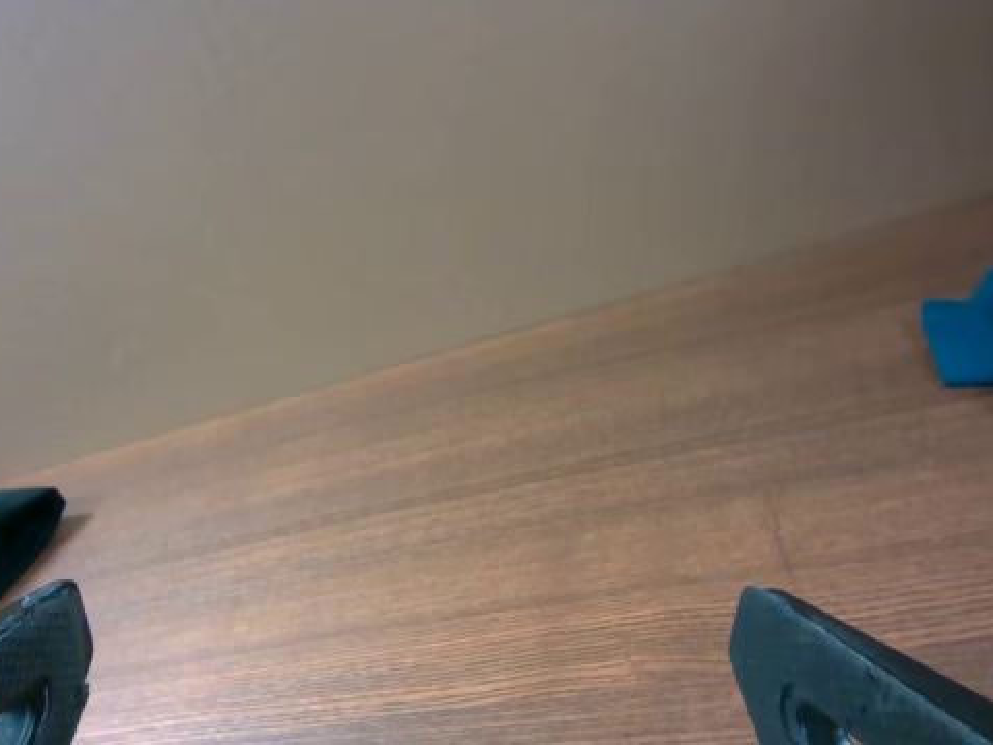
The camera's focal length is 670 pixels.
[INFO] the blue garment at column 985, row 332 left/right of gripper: right
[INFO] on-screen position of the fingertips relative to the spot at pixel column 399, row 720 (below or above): above
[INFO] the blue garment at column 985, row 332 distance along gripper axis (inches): 11
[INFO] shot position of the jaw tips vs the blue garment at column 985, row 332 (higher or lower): lower
